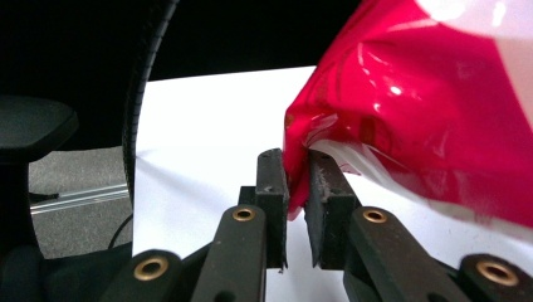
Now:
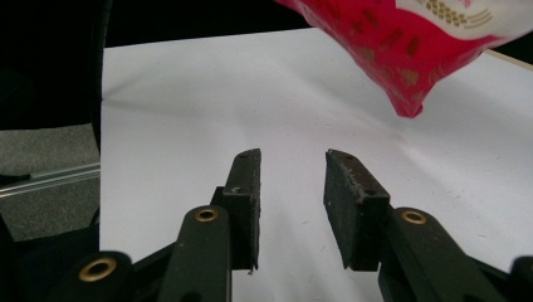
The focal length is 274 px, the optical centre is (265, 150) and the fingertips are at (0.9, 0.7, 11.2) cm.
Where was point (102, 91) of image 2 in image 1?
[138, 126]
